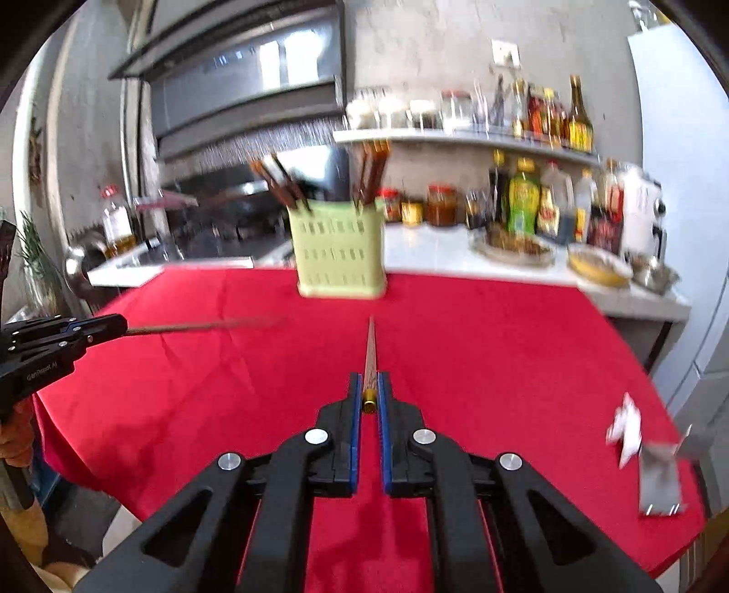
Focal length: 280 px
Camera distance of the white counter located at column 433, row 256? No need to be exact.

60 centimeters

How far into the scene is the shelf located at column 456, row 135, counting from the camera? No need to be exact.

60 centimeters

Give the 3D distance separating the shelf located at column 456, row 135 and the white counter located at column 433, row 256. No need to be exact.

35 centimeters

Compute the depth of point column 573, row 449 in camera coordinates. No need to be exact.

18 centimeters

